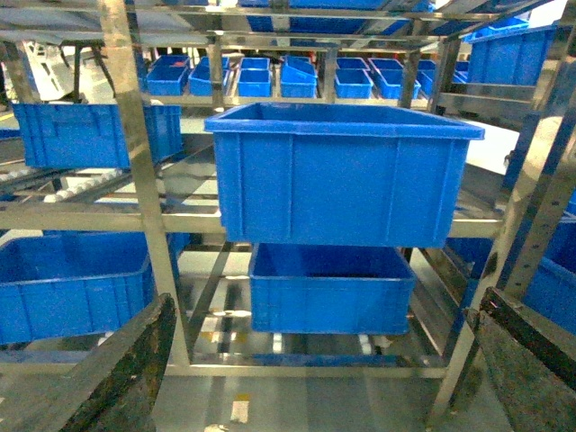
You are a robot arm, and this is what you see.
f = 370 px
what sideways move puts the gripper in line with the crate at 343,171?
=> 55 millimetres right
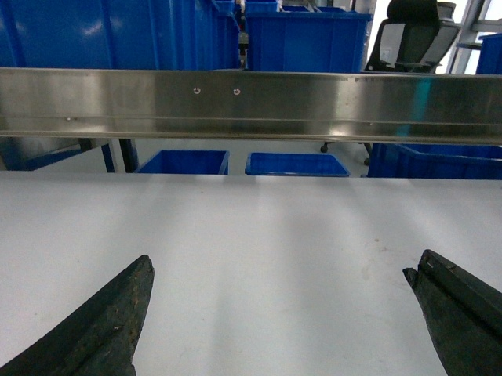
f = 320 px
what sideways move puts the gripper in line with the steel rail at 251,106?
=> 16 millimetres left
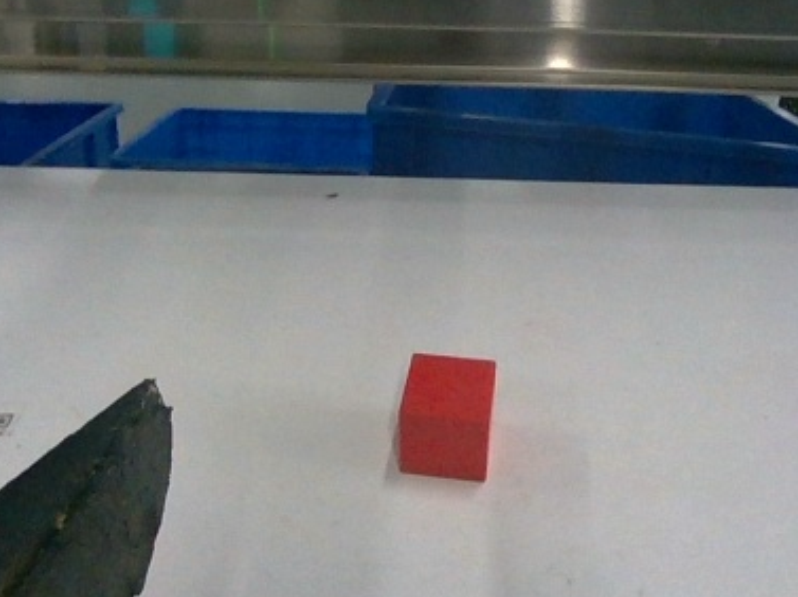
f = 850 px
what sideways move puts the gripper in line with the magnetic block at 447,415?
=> 11 millimetres left
